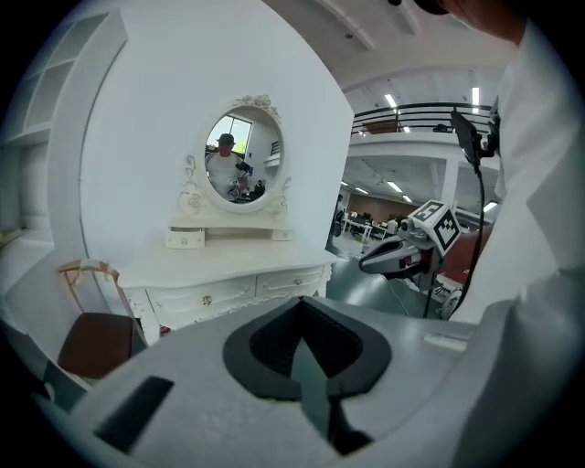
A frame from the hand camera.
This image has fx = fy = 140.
The small drawer located at column 185, row 238 is at a depth of 52 centimetres.
Of the two, pixel column 217, row 138 and pixel column 296, row 139, the farther is pixel column 296, row 139.
In the comparison between pixel column 398, row 143 and pixel column 362, row 291, the closer to the camera is pixel column 362, row 291.
The straight-line distance between the small drawer located at column 185, row 238 and pixel column 296, row 139 is 91 centimetres.
As the crow flies, pixel column 362, row 291 to pixel column 239, row 303 is 207 centimetres.
Comparing how far pixel column 218, row 254 and pixel column 275, row 227 are from the camera, the nearer is pixel column 218, row 254.
Looking through the camera, pixel column 239, row 303 is about 53 centimetres away.
